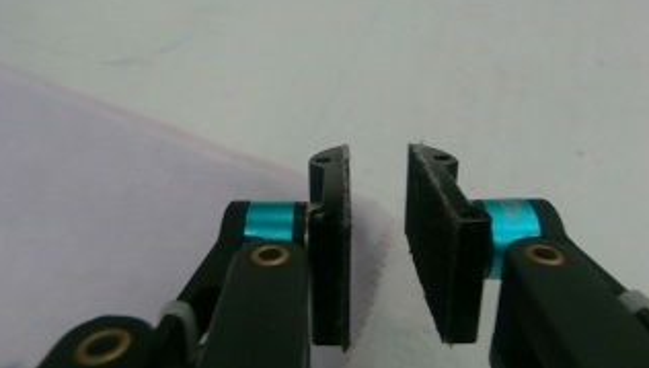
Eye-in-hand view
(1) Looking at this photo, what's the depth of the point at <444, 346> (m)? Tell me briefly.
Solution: Approximately 0.128 m.
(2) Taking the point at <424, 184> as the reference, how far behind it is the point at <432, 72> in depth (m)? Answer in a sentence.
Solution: My estimate is 0.093 m.
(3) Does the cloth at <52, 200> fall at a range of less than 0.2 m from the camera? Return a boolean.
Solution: True
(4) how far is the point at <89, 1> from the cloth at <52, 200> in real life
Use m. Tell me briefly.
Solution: Best guess: 0.107 m.
